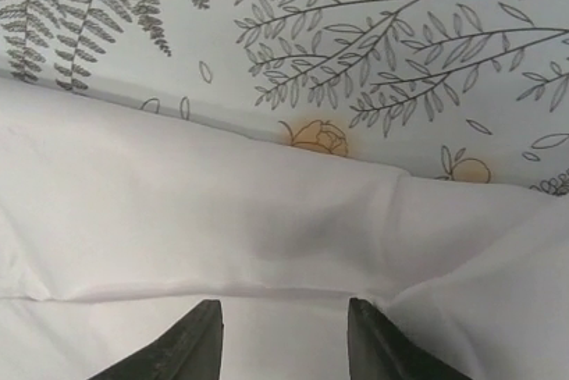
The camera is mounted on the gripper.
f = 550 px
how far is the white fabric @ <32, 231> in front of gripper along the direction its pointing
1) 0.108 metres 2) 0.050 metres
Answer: 2) 0.050 metres
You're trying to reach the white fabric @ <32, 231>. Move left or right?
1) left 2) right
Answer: 1) left
